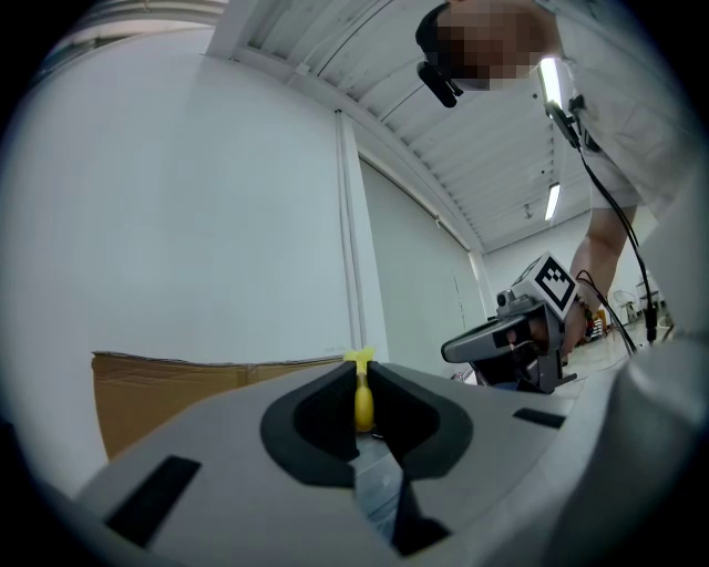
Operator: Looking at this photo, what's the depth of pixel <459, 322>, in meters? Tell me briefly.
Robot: Pixel <459, 322> is at a depth of 1.743 meters.
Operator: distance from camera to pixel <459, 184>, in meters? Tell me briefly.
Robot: From the viewpoint of this photo, pixel <459, 184> is 2.155 meters away.
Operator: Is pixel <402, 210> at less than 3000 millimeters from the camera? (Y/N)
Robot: Y.
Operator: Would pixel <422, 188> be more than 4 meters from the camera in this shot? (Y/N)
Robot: N.
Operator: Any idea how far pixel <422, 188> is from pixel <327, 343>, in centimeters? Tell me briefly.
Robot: The distance of pixel <422, 188> from pixel <327, 343> is about 220.4 centimeters.
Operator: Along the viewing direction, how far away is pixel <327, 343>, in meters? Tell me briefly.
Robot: In camera coordinates, pixel <327, 343> has a depth of 0.421 meters.
